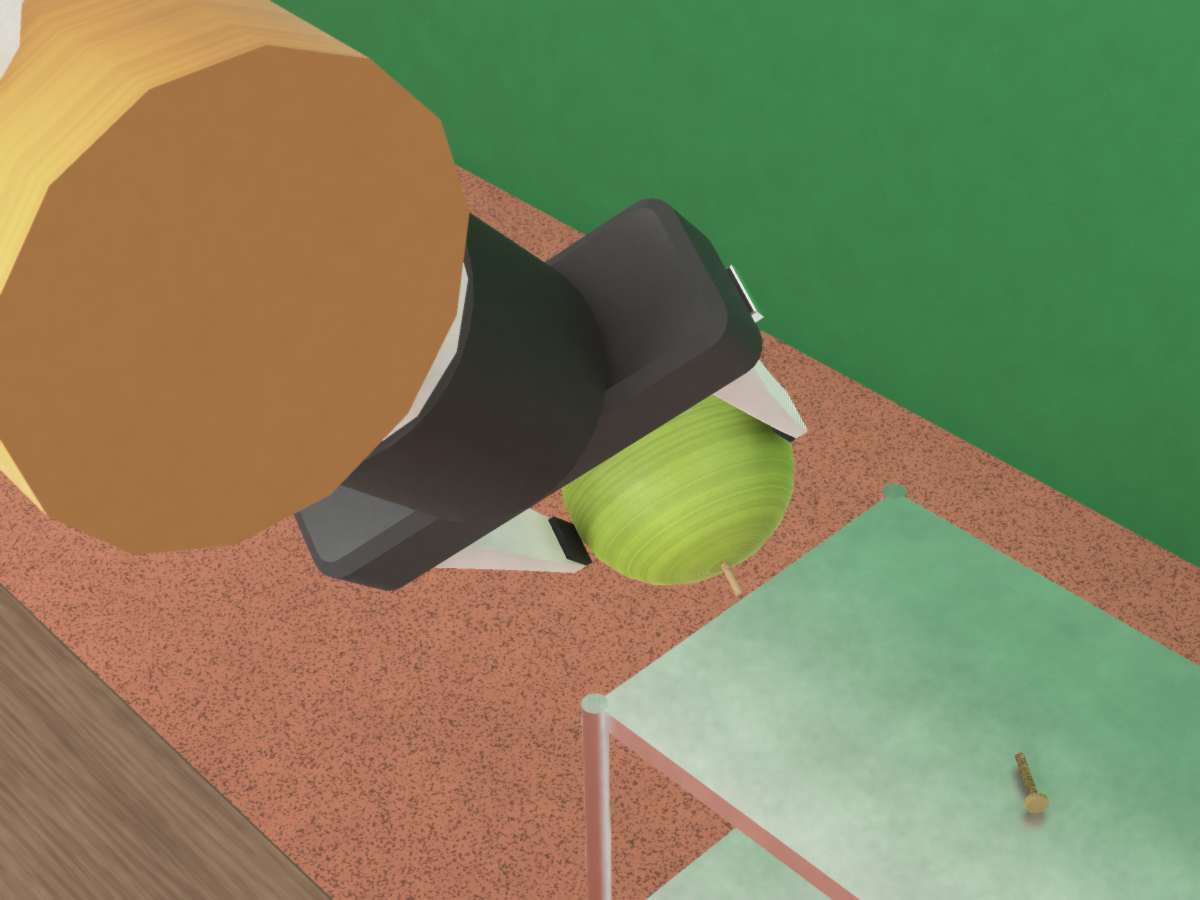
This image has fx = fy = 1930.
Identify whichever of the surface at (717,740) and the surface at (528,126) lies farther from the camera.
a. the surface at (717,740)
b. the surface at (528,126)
b. the surface at (528,126)

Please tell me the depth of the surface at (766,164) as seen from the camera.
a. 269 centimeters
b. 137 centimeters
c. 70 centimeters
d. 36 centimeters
a. 269 centimeters

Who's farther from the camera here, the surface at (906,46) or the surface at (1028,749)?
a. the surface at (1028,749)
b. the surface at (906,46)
b. the surface at (906,46)

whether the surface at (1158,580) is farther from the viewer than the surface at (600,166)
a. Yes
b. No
b. No

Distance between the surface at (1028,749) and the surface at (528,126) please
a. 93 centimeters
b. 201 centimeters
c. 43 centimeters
b. 201 centimeters

